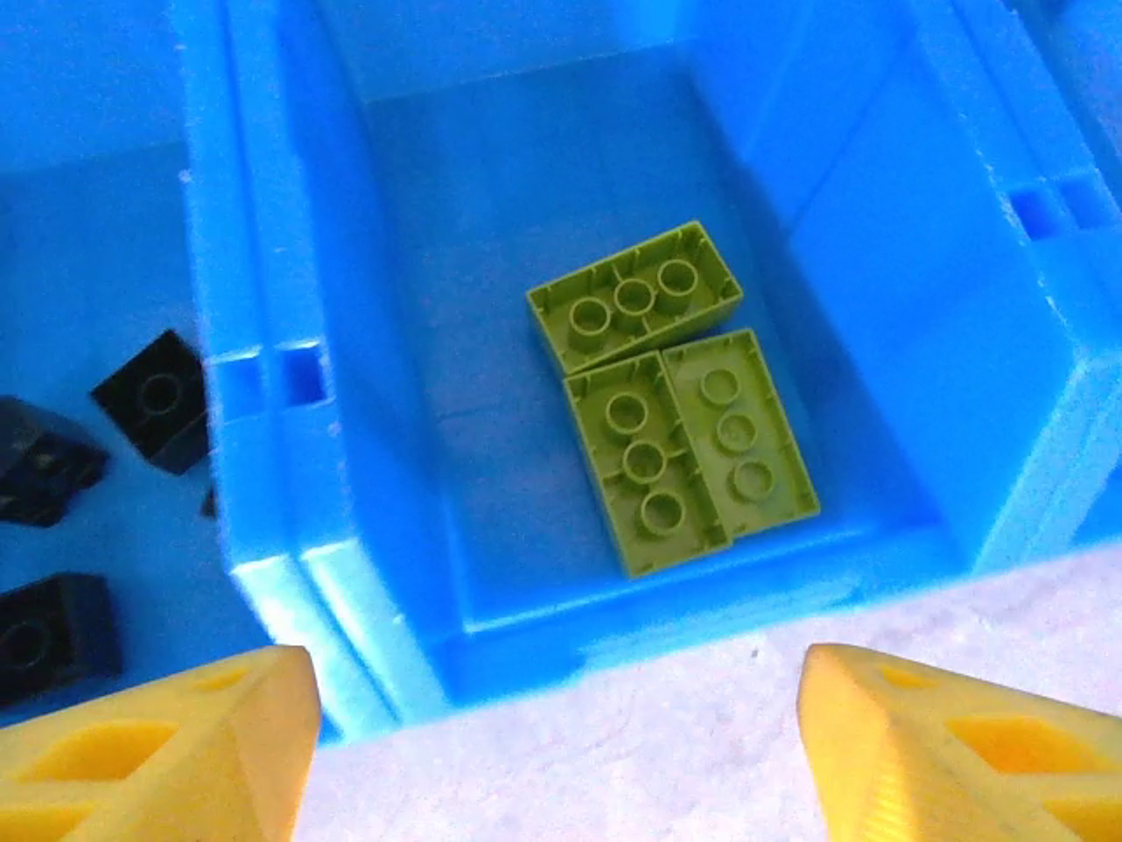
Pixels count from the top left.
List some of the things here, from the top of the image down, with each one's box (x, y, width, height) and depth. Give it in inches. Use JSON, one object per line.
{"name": "blue plastic bin", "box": [0, 0, 1122, 740], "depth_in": 6.3}
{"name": "olive green toy brick", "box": [528, 221, 215, 154], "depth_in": 9.2}
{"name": "black toy brick", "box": [91, 330, 118, 144], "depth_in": 8.5}
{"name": "olive green toy brick", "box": [663, 330, 157, 209], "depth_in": 8.7}
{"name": "olive green toy brick", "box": [565, 351, 166, 226], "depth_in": 8.2}
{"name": "black toy brick", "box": [0, 396, 109, 130], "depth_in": 8.0}
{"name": "black toy brick", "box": [0, 574, 121, 133], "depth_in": 7.6}

